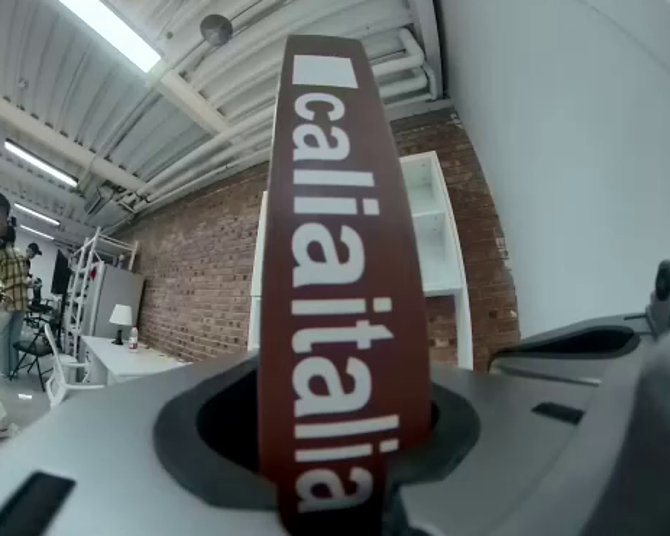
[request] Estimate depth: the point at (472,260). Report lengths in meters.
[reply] About 1.069m from the camera.
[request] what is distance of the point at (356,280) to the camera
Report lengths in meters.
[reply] It's 0.055m away.
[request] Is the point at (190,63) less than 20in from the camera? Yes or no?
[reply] no
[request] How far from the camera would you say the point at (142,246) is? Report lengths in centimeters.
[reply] Close to 242.4cm.
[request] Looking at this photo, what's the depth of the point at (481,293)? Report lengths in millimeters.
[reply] About 1027mm from the camera.
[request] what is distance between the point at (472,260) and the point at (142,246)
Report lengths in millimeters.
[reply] My estimate is 3713mm.
